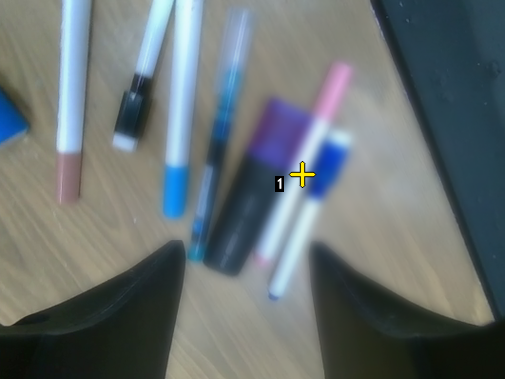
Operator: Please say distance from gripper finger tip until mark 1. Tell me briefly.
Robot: 7.5 centimeters, roughly.
